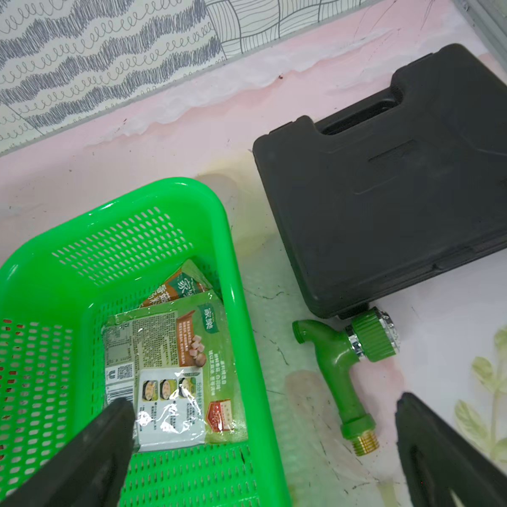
Input: If the gripper shifted slightly right, as seen from its camera, would its distance to the green plastic tap @ 337,355 become larger or smaller?
Output: smaller
Input: Turning the photo 90 degrees so its left edge becomes the bottom, would the green plastic tap @ 337,355 be above or below the gripper?
Output: above
